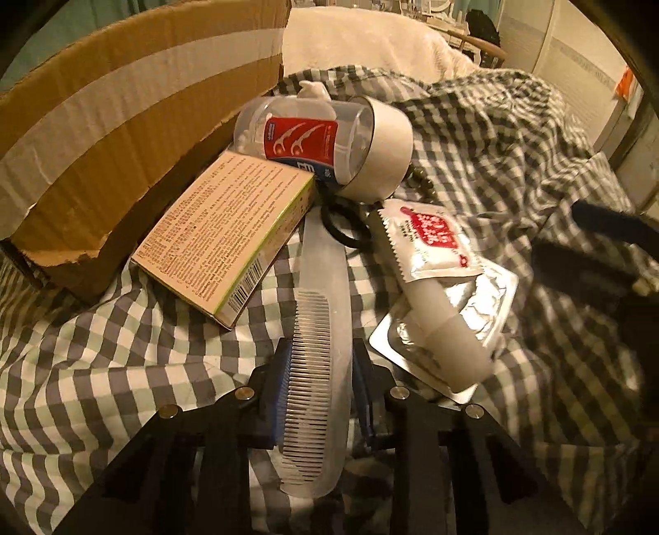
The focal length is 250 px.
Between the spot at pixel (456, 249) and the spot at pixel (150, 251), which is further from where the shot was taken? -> The spot at pixel (456, 249), it's more distant.
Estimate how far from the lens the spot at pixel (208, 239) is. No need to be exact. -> Looks like 13 cm.
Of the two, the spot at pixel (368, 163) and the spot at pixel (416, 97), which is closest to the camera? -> Looks like the spot at pixel (368, 163).
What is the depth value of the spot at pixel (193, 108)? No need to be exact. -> 12 cm or so.
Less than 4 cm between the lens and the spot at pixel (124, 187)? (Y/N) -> N
